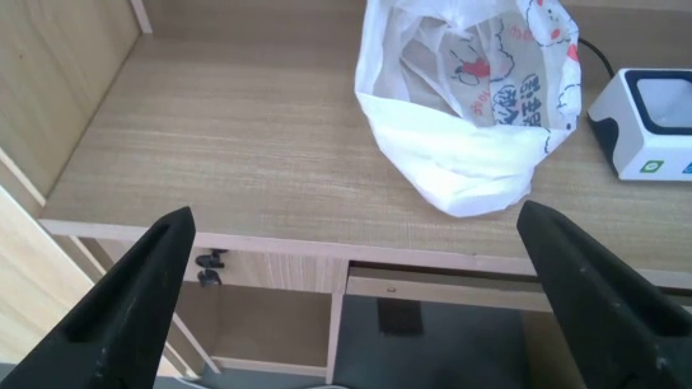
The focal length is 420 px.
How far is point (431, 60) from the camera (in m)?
0.555
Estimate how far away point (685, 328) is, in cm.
8.1
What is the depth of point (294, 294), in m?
1.016
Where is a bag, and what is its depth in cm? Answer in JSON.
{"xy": [470, 70], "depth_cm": 54.9}
